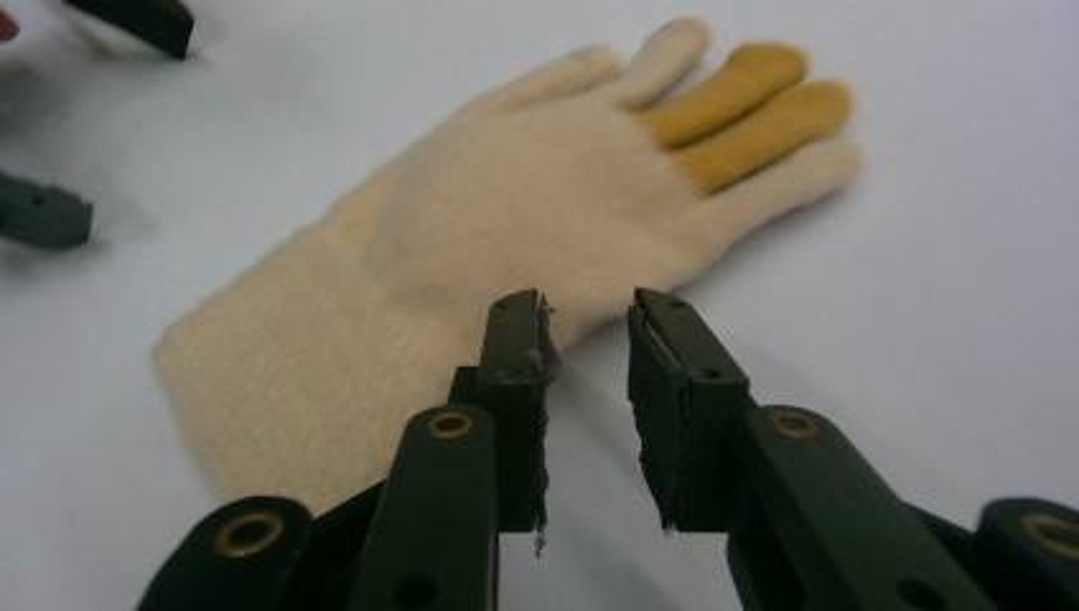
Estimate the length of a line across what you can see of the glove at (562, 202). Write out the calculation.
Real span: about 20.1 cm
Opposite edges: (188, 441), (800, 52)
Apparent span = sqrt((800 - 188)^2 + (441 - 52)^2) = 725 px
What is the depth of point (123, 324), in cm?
15.7
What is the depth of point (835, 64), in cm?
18.5
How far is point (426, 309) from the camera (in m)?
0.116
